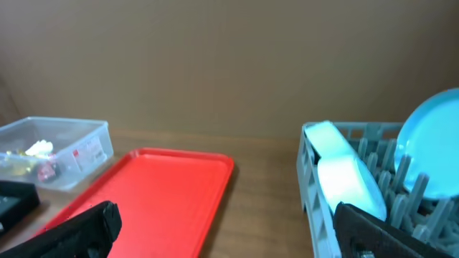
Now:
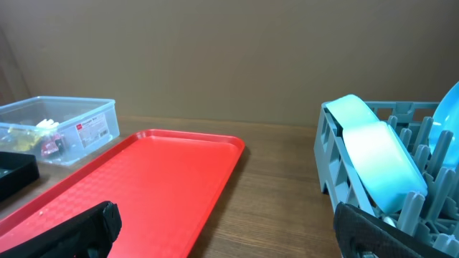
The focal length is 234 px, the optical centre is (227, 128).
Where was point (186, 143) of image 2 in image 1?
[178, 162]
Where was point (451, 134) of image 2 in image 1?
[410, 157]
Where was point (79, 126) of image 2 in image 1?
[75, 152]
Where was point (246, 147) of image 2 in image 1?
[235, 166]
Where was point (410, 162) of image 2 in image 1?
[371, 193]
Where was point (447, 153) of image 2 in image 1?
[407, 173]
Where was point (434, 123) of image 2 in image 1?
[398, 146]
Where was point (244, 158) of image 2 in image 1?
[234, 176]
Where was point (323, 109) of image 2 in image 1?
[303, 132]
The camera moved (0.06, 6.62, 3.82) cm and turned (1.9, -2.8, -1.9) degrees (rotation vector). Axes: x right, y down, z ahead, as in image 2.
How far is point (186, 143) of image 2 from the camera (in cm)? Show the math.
Same point in image 1: (178, 162)
Lens distortion: small
Without the rotation = (178, 162) rotated by (-1.9, 2.8, 1.9) degrees = (188, 168)
Disparity in y = 168 - 143 = 25 px
Pixels from centre = 168 - 128 = 40 px
Depth = (focal length * move down - pixels from centre * move ahead) / disparity = (234 * 6.62 - 40 * 3.82) / 25 = (1549.08 - 152.8) / 25 = 1396.28 / 25 = 55.9 cm
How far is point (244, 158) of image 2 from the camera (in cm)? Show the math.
Same point in image 1: (234, 176)
Lens distortion: small
Without the rotation = (234, 176) rotated by (-1.9, 2.8, 1.9) degrees = (244, 185)
Disparity in y = 185 - 158 = 27 px
Pixels from centre = 185 - 128 = 57 px
Depth = (focal length * move down - pixels from centre * move ahead) / disparity = (234 * 6.62 - 57 * 3.82) / 27 = (1549.08 - 217.74) / 27 = 1331.34 / 27 = 49.3 cm
